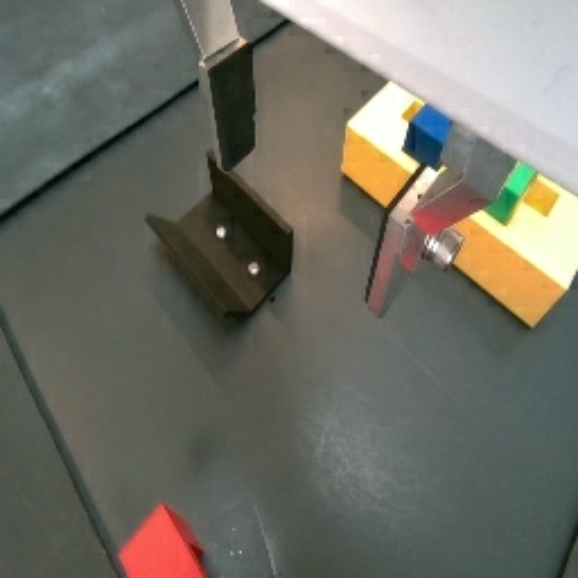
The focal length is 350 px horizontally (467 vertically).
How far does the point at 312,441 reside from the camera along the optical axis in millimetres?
291

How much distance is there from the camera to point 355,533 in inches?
10.33

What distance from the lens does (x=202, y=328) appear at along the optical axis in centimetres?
33.7

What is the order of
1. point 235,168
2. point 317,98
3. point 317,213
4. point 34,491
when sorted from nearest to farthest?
1. point 34,491
2. point 317,213
3. point 235,168
4. point 317,98

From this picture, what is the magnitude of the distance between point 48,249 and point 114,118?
15.0cm

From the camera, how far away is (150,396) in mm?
310

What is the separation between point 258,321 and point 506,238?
0.756 feet

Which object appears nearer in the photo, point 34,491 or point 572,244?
point 34,491

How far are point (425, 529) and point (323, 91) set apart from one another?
0.417 meters

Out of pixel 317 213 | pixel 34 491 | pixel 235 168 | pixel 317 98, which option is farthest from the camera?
pixel 317 98

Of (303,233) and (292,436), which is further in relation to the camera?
(303,233)

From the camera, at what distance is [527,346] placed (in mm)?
324

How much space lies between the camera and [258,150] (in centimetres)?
44.3

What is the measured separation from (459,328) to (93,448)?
0.336m

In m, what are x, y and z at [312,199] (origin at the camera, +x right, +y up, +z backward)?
(0.035, 0.077, -0.405)

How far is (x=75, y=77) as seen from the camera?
42.2cm

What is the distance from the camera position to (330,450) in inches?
11.35

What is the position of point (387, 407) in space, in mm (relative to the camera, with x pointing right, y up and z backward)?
(90, -77, -302)

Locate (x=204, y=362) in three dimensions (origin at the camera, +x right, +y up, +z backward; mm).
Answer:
(-72, -51, -322)

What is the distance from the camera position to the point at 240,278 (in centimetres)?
35.3

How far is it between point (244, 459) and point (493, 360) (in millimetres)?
232

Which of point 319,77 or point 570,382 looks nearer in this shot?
point 570,382

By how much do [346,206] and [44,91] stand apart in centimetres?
36.5
